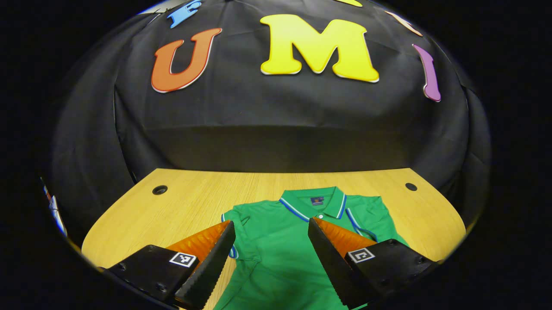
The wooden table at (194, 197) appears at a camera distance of 329 mm.
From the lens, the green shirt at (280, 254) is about 189 mm away.
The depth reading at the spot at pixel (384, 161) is 423 mm.
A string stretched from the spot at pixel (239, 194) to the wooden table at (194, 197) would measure 136 mm.
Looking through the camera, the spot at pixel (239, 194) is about 358 mm away.
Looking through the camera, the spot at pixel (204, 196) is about 338 mm away.
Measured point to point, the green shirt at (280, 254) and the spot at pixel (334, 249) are 164 mm apart.
